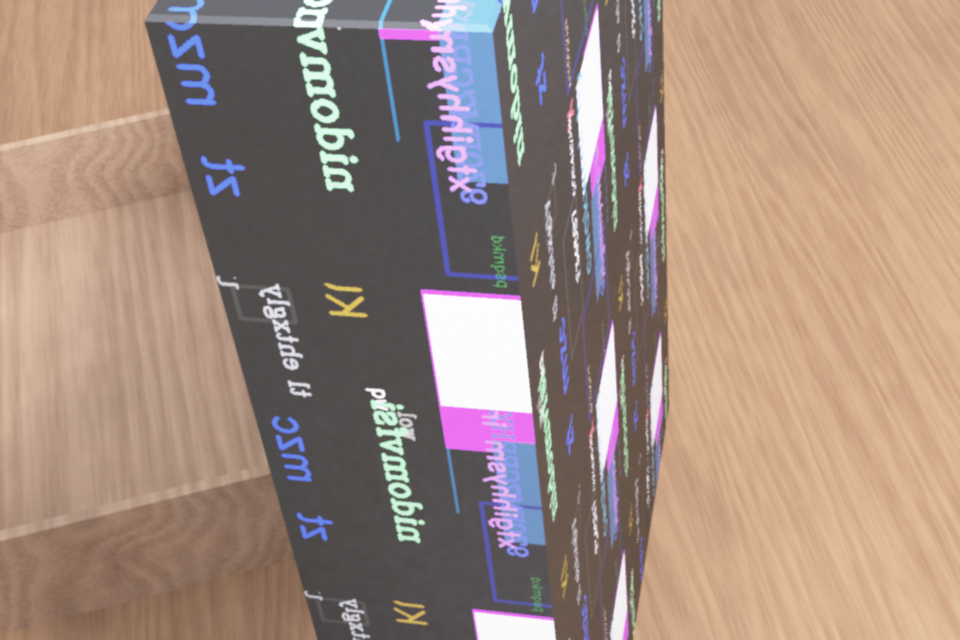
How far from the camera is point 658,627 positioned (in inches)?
19.10

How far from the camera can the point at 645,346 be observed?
18.02 inches

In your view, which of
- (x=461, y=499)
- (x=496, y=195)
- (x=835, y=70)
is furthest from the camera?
(x=835, y=70)

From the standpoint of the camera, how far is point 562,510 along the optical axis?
1.047 ft

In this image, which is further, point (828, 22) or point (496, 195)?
point (828, 22)

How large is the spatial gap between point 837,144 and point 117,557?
1.111 ft

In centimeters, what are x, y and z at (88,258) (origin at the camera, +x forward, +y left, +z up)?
(63.8, 15.9, 2.5)

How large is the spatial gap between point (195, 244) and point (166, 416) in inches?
3.78

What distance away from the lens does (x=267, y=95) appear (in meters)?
0.238

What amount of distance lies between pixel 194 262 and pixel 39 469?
0.114 metres

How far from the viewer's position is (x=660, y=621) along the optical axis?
48.7cm

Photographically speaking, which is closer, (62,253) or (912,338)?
(912,338)

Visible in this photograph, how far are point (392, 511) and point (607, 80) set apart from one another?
0.106 meters

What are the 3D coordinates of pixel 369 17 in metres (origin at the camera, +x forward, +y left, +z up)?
(0.226, 0.016, 0.044)

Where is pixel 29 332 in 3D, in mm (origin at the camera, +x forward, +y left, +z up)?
(608, 175, -5)

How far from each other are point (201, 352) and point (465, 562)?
11.85 inches

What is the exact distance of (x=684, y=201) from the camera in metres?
0.633

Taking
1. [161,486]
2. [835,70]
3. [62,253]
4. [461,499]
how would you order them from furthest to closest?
[835,70], [62,253], [161,486], [461,499]

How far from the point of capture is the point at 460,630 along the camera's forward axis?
0.326 m

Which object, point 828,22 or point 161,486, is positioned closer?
point 161,486

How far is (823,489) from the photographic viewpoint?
51.9 cm

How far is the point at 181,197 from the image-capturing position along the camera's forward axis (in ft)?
2.170
